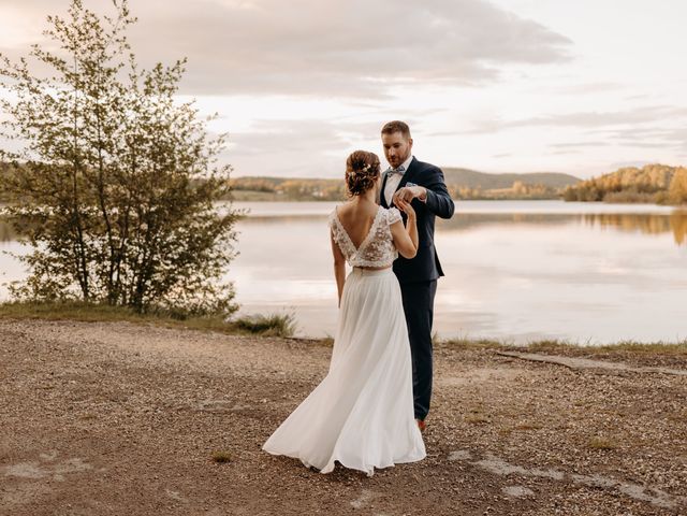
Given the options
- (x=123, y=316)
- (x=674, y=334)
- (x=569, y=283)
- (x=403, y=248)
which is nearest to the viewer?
(x=403, y=248)

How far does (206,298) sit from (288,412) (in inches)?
354

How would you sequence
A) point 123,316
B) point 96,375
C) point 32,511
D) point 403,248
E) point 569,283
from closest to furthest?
point 32,511 → point 403,248 → point 96,375 → point 123,316 → point 569,283

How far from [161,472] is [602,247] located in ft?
153

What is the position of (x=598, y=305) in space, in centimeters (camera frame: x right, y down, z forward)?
(843, 158, 2345)

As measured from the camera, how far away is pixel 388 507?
4.80m

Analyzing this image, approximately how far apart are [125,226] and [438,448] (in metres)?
11.4

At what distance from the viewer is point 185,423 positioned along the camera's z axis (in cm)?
680

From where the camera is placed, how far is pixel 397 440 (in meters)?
5.66

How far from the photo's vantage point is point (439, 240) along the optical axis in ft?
184

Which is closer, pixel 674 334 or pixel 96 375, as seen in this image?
pixel 96 375

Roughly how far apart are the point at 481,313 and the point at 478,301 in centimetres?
299

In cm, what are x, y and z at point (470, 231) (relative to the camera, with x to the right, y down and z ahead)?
(1199, -248, 6688)

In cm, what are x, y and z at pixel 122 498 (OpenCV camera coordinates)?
(-154, 167, 495)

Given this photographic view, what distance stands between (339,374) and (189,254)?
10.5 metres

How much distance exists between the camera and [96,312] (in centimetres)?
1396

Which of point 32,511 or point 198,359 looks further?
point 198,359

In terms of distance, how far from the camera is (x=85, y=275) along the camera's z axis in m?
15.5

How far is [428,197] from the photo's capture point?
5.74 metres

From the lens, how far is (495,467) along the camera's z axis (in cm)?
565

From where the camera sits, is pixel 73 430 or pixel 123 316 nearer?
pixel 73 430

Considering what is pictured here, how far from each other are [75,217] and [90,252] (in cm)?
81

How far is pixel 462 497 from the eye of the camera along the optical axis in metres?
5.05
